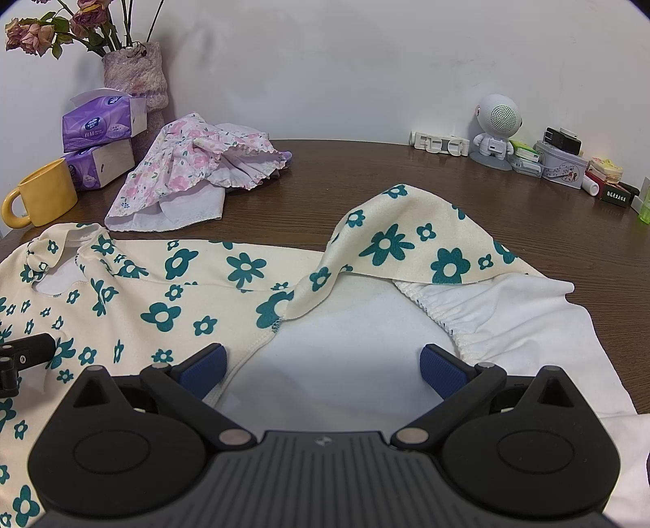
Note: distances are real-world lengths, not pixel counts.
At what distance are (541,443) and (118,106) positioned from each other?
0.553m

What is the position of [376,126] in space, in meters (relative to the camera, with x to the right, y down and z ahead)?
(0.098, -0.280, 0.519)

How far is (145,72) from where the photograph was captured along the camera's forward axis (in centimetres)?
39.8

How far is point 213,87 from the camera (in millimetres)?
498

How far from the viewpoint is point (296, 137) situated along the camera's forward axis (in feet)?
1.807

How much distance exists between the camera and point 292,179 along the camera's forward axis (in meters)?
0.363

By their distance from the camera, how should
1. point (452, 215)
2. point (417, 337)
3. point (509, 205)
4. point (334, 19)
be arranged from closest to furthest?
point (417, 337) → point (452, 215) → point (509, 205) → point (334, 19)

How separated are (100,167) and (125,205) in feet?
0.646

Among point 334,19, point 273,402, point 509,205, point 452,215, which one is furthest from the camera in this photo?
point 334,19

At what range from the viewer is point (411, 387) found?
0.472 ft

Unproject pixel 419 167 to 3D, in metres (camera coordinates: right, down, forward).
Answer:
(0.140, -0.160, 0.416)

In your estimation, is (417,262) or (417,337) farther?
(417,262)

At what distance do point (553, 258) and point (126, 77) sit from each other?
0.696m

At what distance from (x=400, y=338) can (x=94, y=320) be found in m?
0.211

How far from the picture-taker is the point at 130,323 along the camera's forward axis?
0.156 meters

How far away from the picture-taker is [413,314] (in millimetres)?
183

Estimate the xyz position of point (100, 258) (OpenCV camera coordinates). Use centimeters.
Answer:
(-18.5, -1.4, 20.0)

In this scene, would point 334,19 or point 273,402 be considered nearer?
point 273,402

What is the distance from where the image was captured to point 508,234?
268 mm

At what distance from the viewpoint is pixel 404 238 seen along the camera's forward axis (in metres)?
0.195

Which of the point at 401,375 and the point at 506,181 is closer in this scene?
the point at 401,375

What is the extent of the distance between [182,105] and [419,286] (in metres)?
0.615

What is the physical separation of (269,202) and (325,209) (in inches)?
2.41
